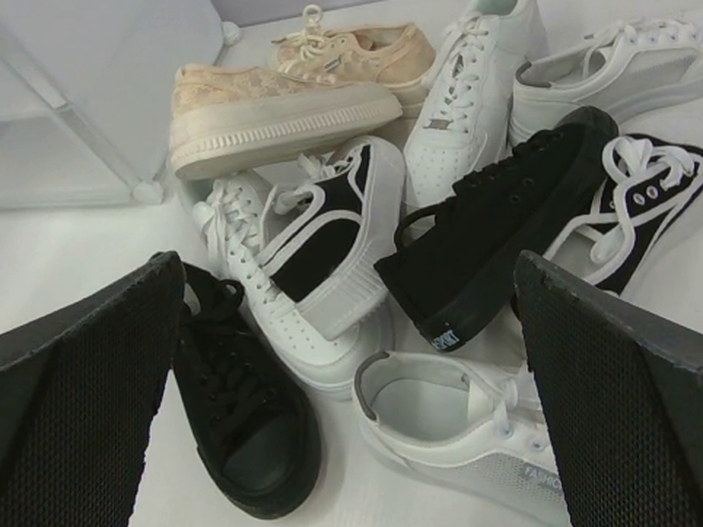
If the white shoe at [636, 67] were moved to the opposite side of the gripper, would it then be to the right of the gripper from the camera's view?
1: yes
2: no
2: no
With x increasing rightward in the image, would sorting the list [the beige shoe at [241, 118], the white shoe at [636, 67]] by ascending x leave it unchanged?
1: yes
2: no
1: yes
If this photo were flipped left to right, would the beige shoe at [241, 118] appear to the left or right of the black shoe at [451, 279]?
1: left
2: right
2: right
